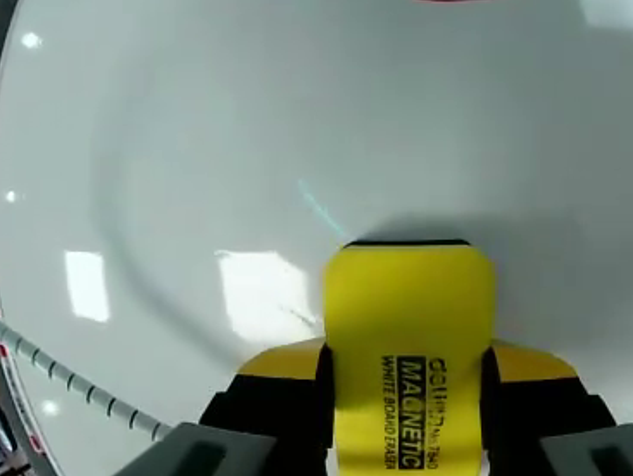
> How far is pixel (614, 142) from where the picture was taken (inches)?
3.8 inches
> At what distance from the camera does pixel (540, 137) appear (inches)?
4.2 inches
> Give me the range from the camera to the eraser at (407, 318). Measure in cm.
9.3 centimeters
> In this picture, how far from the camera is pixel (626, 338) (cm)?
10.1 centimeters
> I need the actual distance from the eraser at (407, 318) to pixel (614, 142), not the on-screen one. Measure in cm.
10.1 centimeters
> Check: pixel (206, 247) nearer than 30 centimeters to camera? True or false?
true
